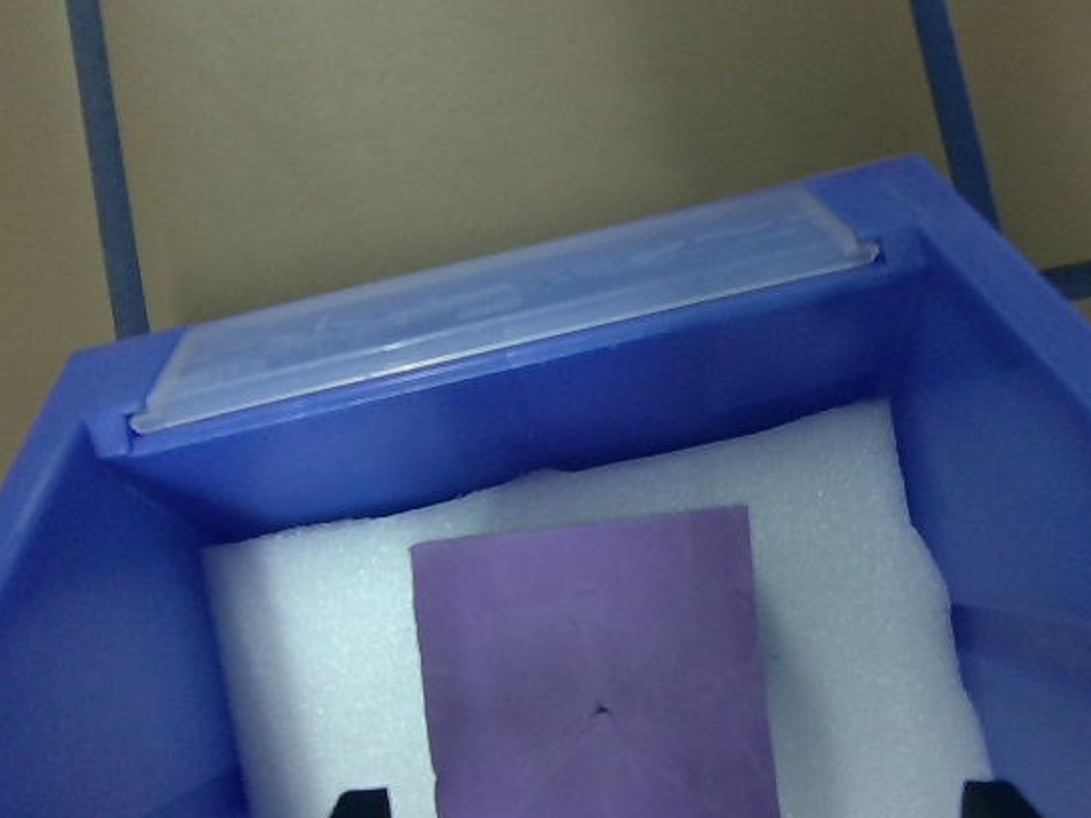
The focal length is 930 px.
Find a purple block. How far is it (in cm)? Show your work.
Pixel: (594, 688)
Edges: (429, 715), (761, 675)
Span in pixels = √((761 − 429)² + (715 − 675)²) = 334 px
Physical span ≈ 5.7 cm
Depth = focal length × physical span ÷ span in pixels = 930 × 5.7 ÷ 334 = 15.9 cm
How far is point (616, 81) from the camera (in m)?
0.27
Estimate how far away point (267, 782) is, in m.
0.22
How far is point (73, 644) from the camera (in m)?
0.17
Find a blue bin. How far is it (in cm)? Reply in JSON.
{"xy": [1069, 504], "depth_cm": 15.3}
